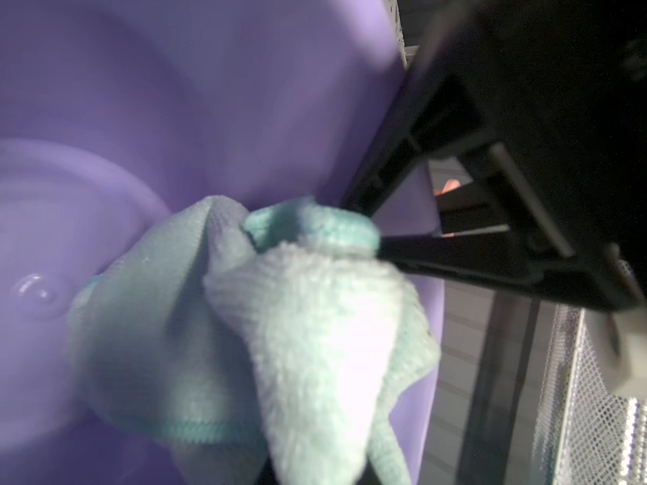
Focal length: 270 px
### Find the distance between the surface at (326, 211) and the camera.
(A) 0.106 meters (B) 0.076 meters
(B)

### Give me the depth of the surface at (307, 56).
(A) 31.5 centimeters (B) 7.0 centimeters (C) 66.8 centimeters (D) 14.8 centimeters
(B)

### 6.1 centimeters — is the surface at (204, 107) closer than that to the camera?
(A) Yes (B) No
(B)

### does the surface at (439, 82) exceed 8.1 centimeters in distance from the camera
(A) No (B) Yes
(A)

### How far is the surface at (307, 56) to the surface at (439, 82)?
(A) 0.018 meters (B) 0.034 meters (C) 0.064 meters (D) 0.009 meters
(B)

